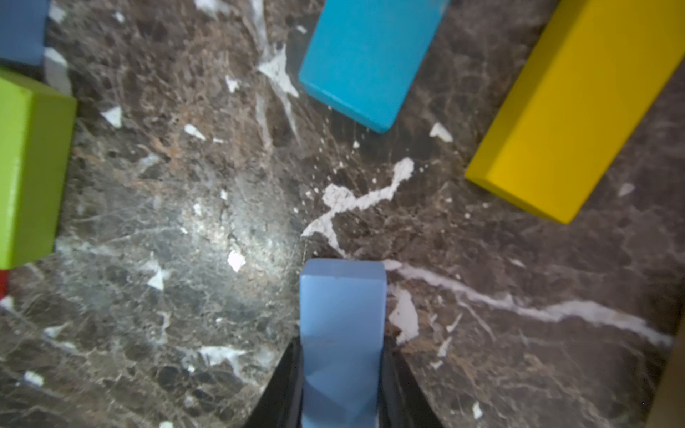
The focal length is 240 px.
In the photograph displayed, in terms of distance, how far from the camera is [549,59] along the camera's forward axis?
0.219 ft

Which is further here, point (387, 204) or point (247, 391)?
point (247, 391)

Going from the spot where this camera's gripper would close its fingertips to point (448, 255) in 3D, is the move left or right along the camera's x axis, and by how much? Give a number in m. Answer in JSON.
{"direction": "right", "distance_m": 0.041}

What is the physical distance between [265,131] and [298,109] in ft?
0.046

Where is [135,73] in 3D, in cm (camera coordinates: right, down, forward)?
(-7.0, -4.5, 8.3)

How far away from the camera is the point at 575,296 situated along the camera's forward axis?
93 mm

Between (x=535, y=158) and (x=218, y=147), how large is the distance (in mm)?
102

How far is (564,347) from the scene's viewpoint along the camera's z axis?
0.098 meters

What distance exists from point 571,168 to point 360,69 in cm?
6.7

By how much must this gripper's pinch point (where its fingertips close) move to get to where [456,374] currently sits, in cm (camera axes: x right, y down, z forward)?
(4.9, 1.3, 0.7)

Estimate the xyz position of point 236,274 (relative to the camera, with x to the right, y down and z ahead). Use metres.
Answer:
(-0.042, 0.022, 0.097)

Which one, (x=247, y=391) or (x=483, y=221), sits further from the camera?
(x=247, y=391)

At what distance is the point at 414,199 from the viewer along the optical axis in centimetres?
8.8

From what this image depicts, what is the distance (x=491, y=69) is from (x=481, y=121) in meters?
0.015

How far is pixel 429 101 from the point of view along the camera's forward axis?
0.266 ft

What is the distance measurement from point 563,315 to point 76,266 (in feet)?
0.648

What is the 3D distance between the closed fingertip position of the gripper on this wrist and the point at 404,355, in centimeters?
2.8

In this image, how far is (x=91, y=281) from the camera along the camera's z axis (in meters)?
0.100

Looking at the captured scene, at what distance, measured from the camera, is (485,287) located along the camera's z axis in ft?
0.307

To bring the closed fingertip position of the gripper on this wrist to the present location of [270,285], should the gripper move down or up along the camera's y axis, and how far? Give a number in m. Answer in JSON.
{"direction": "up", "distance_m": 0.024}

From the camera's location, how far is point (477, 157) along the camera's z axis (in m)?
0.081

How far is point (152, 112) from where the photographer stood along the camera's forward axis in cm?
8.5

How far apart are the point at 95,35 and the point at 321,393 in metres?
0.139

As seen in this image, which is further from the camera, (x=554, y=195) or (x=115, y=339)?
(x=115, y=339)

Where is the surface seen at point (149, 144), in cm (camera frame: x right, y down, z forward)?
(-7.0, -2.4, 8.7)
